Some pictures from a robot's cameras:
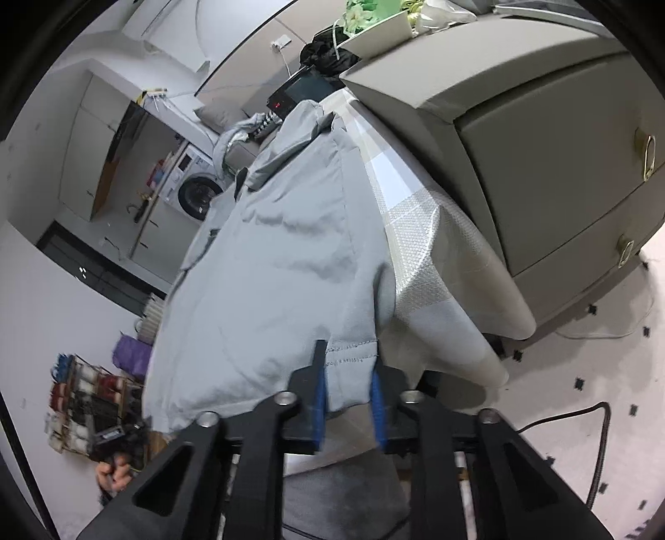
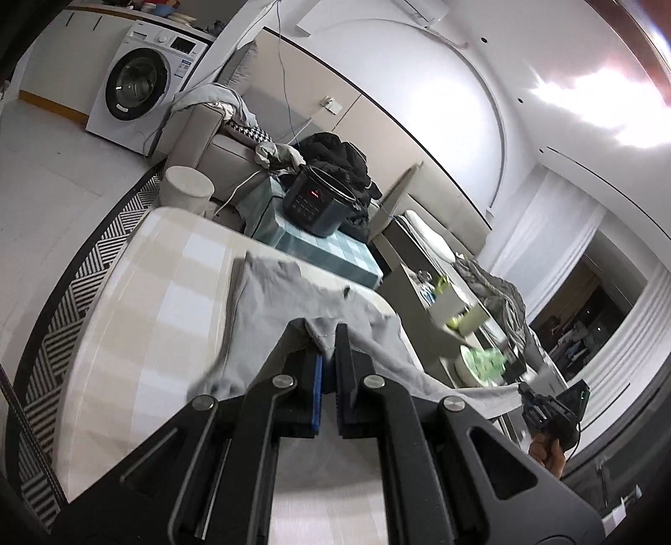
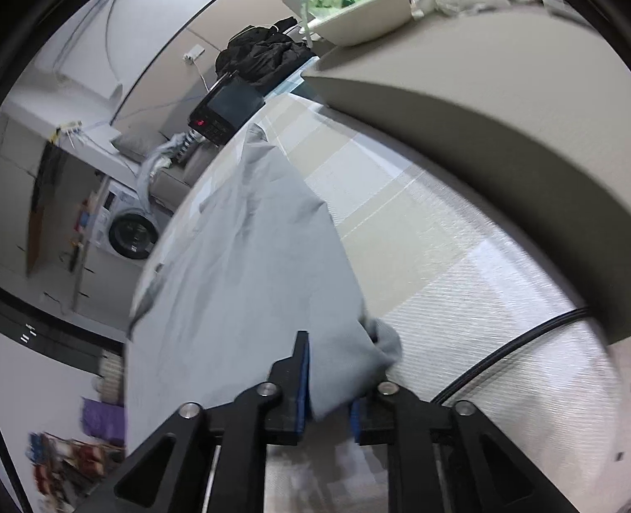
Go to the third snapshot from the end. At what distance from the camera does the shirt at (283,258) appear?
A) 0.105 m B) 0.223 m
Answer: B
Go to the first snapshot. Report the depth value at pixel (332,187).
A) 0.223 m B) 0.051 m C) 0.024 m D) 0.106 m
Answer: A
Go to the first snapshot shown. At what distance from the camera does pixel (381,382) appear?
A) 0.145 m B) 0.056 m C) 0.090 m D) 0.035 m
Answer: C
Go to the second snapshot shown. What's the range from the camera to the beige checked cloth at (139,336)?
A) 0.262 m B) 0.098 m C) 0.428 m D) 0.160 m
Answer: A
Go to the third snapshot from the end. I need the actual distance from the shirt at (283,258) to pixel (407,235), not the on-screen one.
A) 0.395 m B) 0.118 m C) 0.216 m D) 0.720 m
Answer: B
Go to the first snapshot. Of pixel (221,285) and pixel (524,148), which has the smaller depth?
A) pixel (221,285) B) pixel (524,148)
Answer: B
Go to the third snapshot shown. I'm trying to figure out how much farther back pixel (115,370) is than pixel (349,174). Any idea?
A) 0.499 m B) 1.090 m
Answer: B
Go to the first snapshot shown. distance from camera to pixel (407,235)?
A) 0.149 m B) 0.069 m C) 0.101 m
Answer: A
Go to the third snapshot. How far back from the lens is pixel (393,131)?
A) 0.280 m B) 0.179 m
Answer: B
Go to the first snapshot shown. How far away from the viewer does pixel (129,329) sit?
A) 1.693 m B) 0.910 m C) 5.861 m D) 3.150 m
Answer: A
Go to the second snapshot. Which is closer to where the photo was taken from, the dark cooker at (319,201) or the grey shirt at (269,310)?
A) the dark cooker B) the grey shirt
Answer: B
